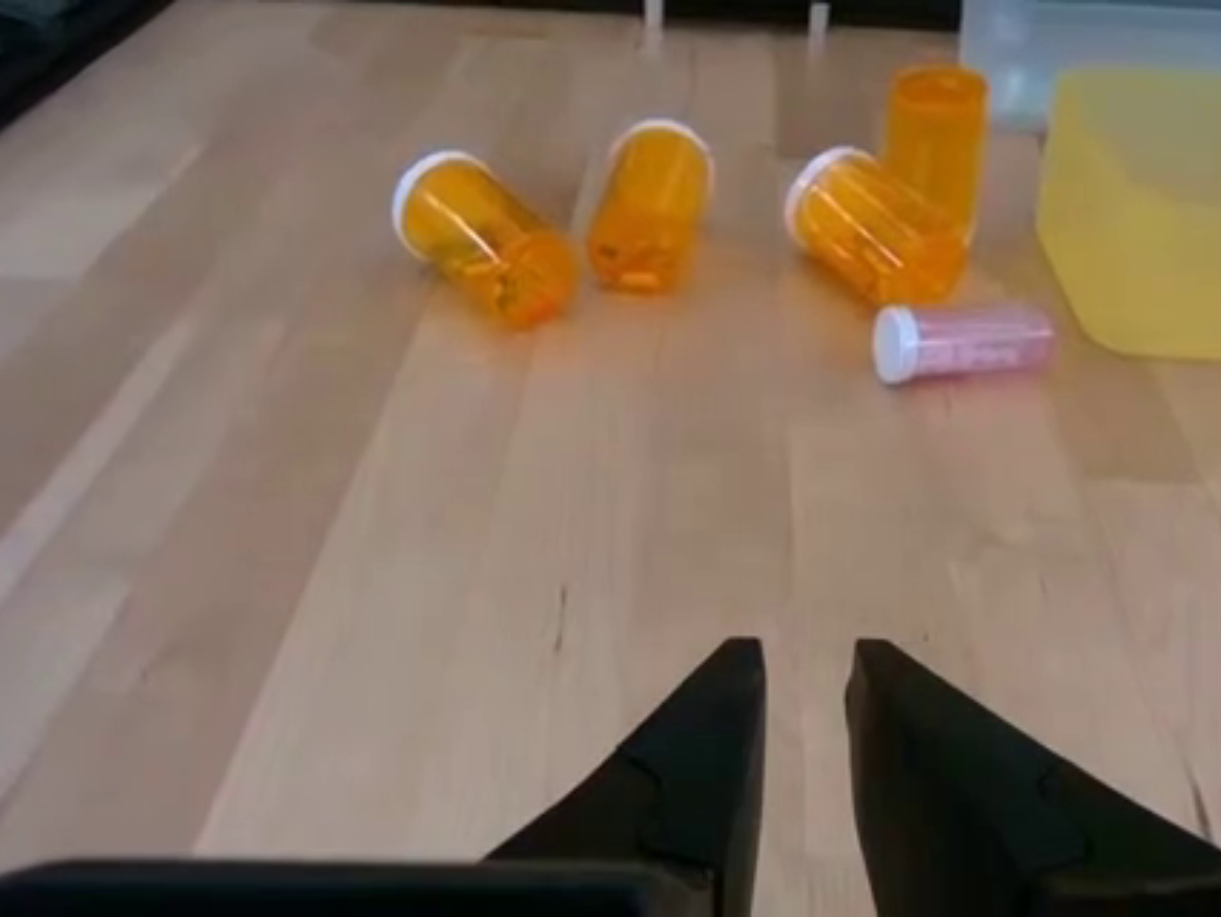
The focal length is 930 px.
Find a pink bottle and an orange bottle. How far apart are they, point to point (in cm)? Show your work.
Pink bottle: pixel (981, 339), depth: about 34.0 cm
Orange bottle: pixel (471, 230), depth: about 34.7 cm
Difference across the image: about 19.4 cm
Depth difference = 34.7 - 34.0 = 0.7 cm
Straight-line distance = sqrt(difference across the image^2 + depth difference^2) = sqrt(19.4^2 + 0.7^2) = 19.4 cm
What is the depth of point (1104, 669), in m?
0.258
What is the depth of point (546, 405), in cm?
32.7
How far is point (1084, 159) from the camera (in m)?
0.363
